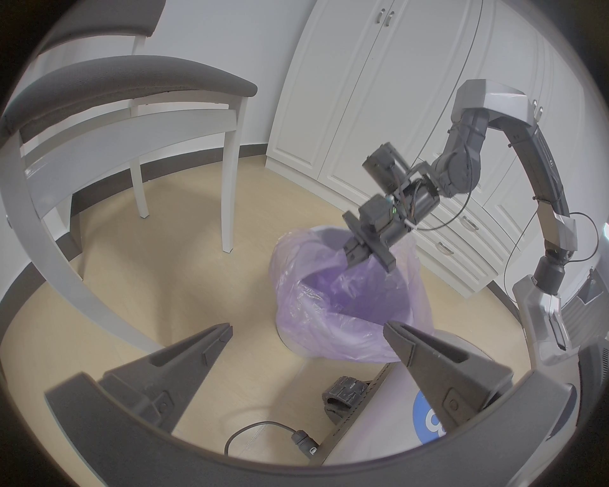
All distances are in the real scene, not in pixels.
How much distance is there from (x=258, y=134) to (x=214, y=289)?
1.130 metres

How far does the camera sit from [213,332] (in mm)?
78

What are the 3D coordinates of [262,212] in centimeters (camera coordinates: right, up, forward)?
(-17.7, 13.2, 68.2)

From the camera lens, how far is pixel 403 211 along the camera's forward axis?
20.1cm

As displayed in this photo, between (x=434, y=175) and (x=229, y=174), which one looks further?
(x=229, y=174)

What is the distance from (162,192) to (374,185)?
0.994m

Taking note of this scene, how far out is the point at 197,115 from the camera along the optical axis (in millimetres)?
152

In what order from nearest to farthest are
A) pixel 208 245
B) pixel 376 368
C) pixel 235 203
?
pixel 376 368
pixel 208 245
pixel 235 203

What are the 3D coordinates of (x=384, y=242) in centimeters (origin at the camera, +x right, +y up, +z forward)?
(10.7, 0.3, 20.7)

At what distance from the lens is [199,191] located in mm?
651

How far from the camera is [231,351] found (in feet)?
1.003

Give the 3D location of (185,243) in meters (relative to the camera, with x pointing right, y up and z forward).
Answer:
(-0.374, 0.004, 0.451)

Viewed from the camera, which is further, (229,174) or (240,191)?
(240,191)

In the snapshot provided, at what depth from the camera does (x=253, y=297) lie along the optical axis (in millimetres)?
414

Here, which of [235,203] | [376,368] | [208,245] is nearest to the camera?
[376,368]

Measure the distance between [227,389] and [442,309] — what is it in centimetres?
88.5

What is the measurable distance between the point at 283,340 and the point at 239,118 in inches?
18.70

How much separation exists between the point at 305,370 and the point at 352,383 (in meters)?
0.132

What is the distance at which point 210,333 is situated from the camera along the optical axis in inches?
3.01

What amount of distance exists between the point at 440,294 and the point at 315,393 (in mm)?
792

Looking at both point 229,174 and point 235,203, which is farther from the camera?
point 235,203

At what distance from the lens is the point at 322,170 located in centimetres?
85.6

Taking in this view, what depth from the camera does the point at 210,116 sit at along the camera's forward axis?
0.176m
